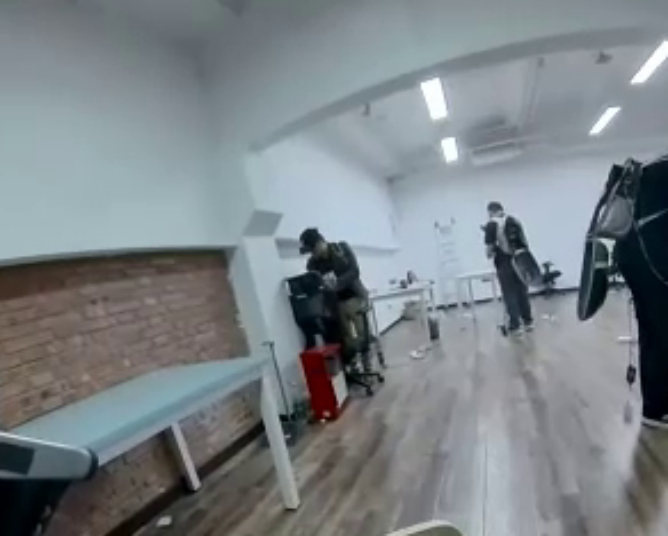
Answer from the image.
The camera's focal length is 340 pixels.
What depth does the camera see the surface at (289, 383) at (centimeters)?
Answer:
about 253.0 centimeters
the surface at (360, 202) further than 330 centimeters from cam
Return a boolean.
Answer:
true
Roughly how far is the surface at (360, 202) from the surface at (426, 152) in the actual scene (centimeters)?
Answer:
about 211.4 centimeters
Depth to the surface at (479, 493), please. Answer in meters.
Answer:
about 1.226 meters
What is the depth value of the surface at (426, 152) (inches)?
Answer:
about 261.4 inches
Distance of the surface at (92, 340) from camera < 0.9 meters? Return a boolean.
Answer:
false
